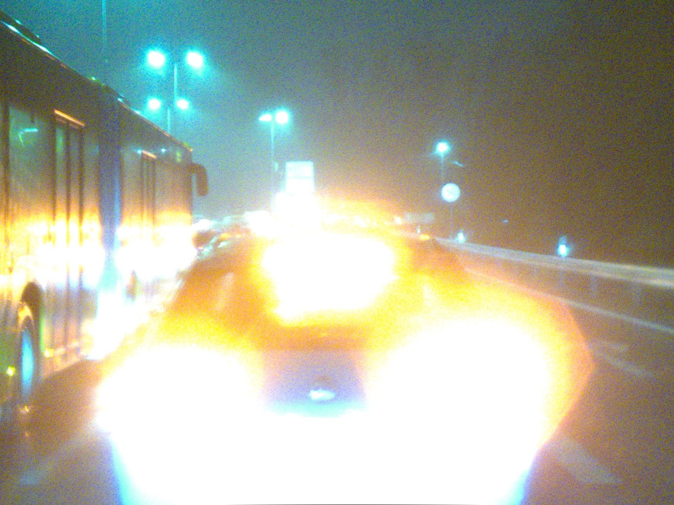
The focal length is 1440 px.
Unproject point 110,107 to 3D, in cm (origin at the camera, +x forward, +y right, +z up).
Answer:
(1397, -219, 139)

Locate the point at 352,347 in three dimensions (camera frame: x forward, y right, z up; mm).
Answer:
(5454, 60, -356)

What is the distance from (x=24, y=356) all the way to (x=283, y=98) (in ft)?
16.4

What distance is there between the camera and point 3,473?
343 inches

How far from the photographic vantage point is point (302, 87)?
18.2 feet

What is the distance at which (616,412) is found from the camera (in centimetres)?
1194

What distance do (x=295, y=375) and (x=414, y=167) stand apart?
0.89 meters

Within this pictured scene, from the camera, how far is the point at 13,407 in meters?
9.40

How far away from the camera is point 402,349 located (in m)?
5.52

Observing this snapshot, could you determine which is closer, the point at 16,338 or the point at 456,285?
the point at 456,285

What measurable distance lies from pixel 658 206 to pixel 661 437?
3672 centimetres

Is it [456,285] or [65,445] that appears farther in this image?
[65,445]

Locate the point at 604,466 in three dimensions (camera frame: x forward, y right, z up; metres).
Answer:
(9.22, 1.71, -1.36)

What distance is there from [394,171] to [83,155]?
7.03 metres

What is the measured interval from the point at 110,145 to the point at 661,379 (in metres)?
5.87

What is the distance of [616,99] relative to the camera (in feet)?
131

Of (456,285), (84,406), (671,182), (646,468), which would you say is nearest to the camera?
(456,285)

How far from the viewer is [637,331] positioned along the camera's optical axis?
20857 millimetres

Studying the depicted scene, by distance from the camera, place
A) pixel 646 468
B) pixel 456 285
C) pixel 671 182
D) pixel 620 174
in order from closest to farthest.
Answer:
pixel 456 285 → pixel 646 468 → pixel 671 182 → pixel 620 174

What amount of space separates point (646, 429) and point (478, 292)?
5548 mm

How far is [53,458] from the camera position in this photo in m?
9.33

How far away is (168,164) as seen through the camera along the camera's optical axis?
1861 centimetres
